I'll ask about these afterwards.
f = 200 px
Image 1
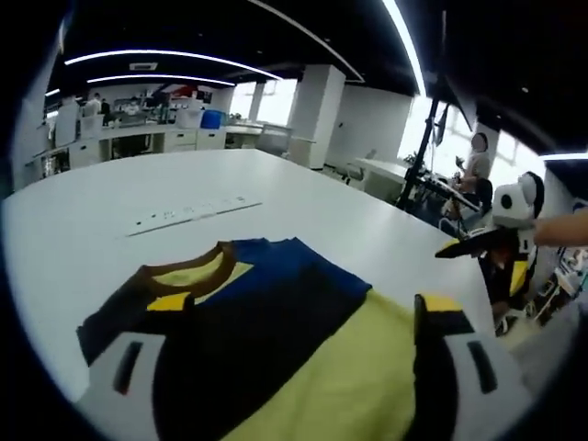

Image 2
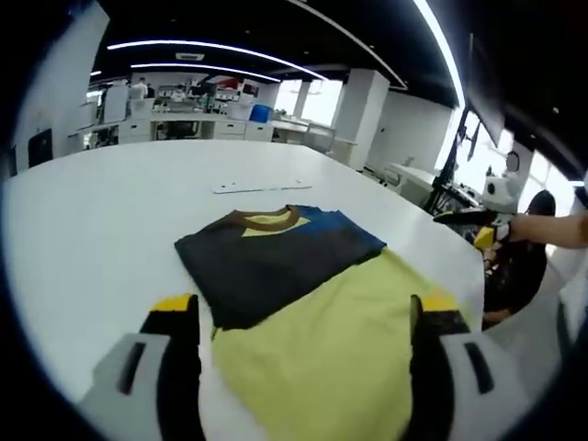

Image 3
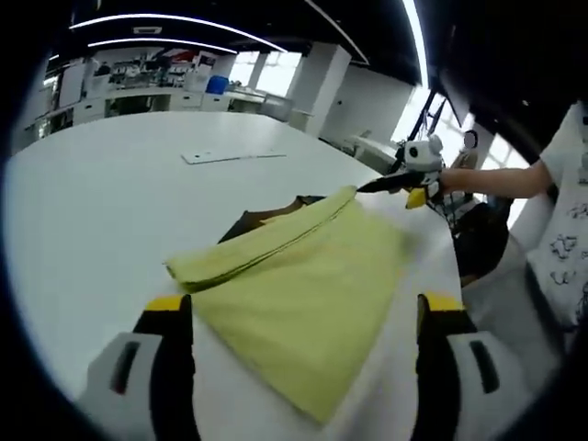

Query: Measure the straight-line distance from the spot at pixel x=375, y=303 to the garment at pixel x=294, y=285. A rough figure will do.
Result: About 10 cm
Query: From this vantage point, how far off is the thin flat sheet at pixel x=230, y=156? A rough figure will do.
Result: About 41 cm
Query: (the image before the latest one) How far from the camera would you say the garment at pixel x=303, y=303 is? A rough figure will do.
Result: About 21 cm
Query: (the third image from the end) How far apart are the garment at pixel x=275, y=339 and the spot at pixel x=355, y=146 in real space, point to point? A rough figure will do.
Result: About 513 cm
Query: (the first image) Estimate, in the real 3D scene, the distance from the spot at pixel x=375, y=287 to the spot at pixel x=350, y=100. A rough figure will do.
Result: About 537 cm
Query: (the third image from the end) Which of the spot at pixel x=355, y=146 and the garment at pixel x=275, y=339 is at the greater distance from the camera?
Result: The spot at pixel x=355, y=146
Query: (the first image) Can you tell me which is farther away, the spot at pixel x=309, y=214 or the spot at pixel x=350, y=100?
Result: The spot at pixel x=350, y=100
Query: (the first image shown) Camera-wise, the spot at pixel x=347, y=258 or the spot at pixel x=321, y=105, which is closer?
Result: The spot at pixel x=347, y=258
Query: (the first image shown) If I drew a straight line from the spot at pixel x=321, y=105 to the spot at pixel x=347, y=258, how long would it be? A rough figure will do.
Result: About 422 cm
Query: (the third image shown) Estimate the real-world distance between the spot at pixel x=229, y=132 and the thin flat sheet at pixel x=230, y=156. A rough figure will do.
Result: About 24 cm
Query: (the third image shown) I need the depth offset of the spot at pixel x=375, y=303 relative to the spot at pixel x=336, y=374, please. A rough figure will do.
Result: About 8 cm
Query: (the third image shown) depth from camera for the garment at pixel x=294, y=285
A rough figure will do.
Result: About 19 cm
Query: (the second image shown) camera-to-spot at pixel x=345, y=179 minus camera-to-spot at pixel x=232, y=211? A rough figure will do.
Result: About 42 cm
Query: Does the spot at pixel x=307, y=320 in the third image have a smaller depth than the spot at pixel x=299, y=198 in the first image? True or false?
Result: True
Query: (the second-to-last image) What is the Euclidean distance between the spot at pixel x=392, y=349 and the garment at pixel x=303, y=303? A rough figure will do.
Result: About 13 cm
